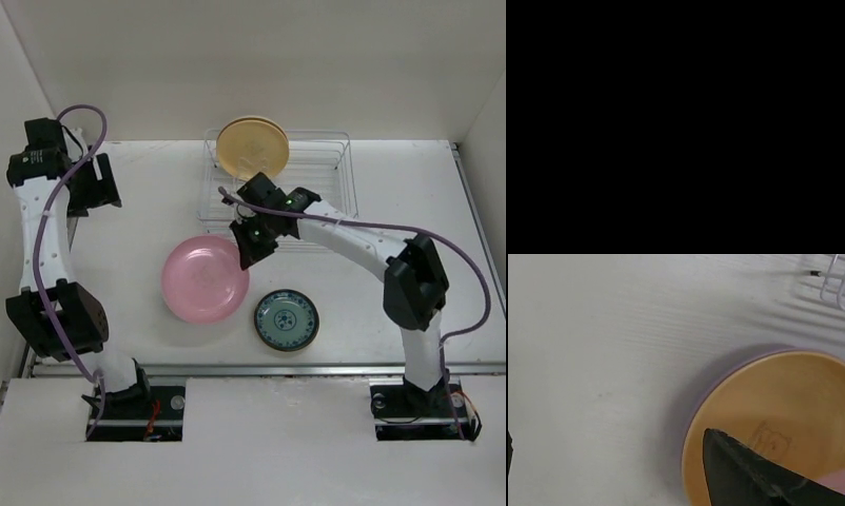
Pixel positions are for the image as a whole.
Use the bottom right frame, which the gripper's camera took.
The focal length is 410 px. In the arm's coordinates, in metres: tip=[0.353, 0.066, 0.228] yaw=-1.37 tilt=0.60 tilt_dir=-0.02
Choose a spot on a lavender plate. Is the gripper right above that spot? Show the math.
Lavender plate: pixel (706, 398)
Going straight down, the gripper lands at: (577, 335)
Gap right in the image ≈ 0.109 m
Gap up in the image ≈ -0.055 m
Image right, in the arm's axes = (cos(yaw), sin(yaw)) = (cos(-1.37), sin(-1.37)) = (0.199, -0.980)
Image up, in the arm's axes = (-sin(yaw), cos(yaw)) = (0.980, 0.199)
Move = gap right × image right + gap up × image up = 0.109 × (0.199, -0.980) + (-0.055) × (0.980, 0.199) = (-0.032, -0.118) m
Target = tip + move = (0.353, 0.066) + (-0.032, -0.118) = (0.321, -0.052) m
Length of the move = √((-0.032)² + (-0.118)²) = 0.122 m
Lined up (within 0.02 m)? 0.122 ≥ 0.02, so no
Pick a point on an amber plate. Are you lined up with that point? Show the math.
Amber plate: pixel (784, 434)
Going straight down, the gripper lands at: (577, 335)
Gap right in the image ≈ 0.199 m
Gap up in the image ≈ -0.103 m
Image right, in the arm's axes = (cos(yaw), sin(yaw)) = (cos(-1.37), sin(-1.37)) = (0.199, -0.980)
Image up, in the arm's axes = (-sin(yaw), cos(yaw)) = (0.980, 0.199)
Move = gap right × image right + gap up × image up = 0.199 × (0.199, -0.980) + (-0.103) × (0.980, 0.199) = (-0.061, -0.216) m
Target = tip + move = (0.353, 0.066) + (-0.061, -0.216) = (0.292, -0.150) m
Length of the move = √((-0.061)² + (-0.216)²) = 0.224 m
Lined up (within 0.02 m)? 0.224 ≥ 0.02, so no
